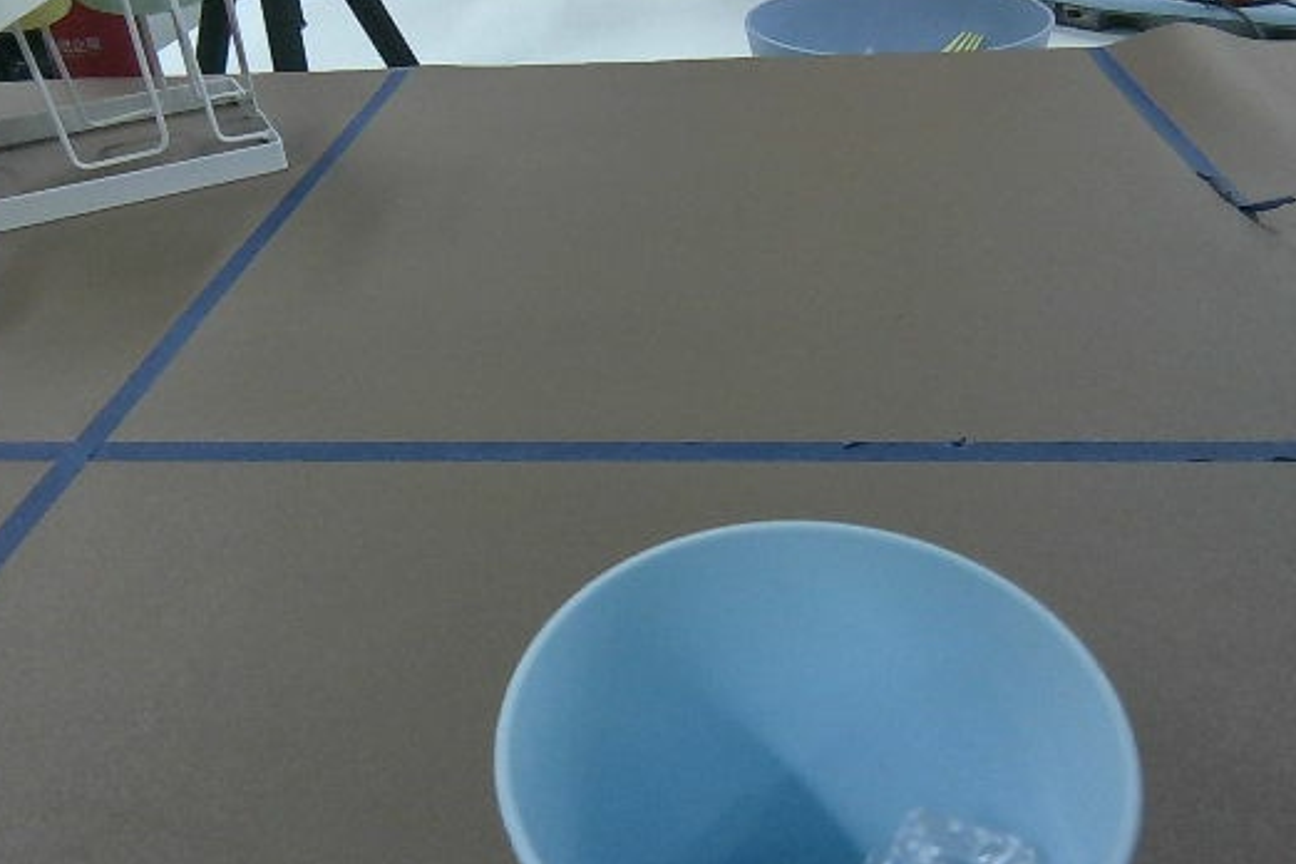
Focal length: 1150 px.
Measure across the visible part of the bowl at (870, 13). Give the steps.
True size ≈ 19.8 cm
Opposite edges: (745, 21), (1051, 12)
Size in the image = √((1051 - 745)² + (21 - 12)²) = 306 px
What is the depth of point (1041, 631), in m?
0.161
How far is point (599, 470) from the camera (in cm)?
33.6
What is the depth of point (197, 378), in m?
0.395
